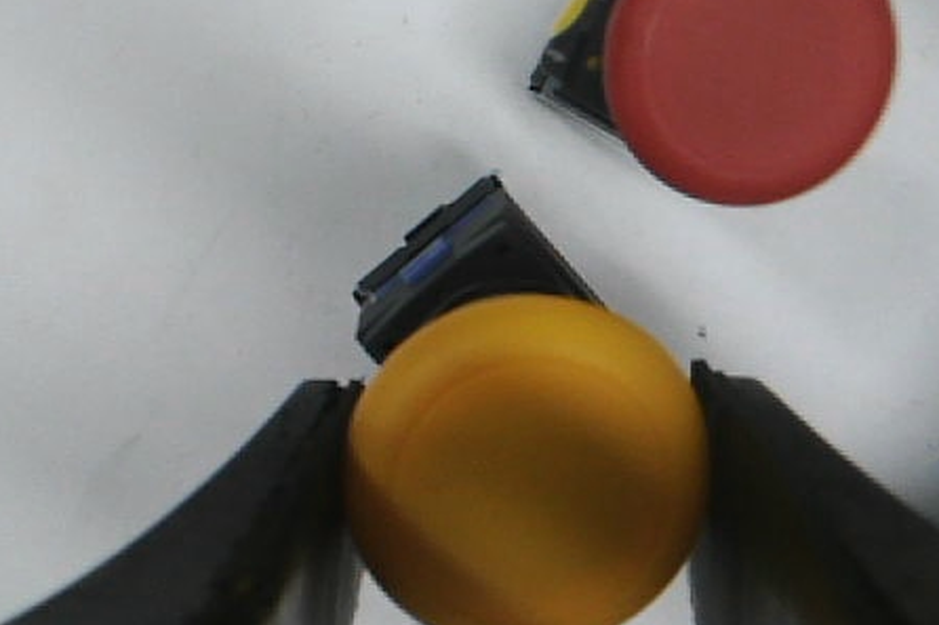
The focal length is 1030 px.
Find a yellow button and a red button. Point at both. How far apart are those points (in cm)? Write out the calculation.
Yellow button: pixel (525, 482), depth ≈ 10.9 cm
Red button: pixel (748, 51), depth ≈ 13.0 cm
Difference across the image ≈ 5.6 cm
Depth difference = 13.0 - 10.9 = 2.1 cm
Distance = √(difference across the image² + depth difference²) = √(5.6² + 2.1²) = 6.0 cm
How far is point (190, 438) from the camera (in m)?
0.21
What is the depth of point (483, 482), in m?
0.11
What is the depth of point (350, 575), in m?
0.12
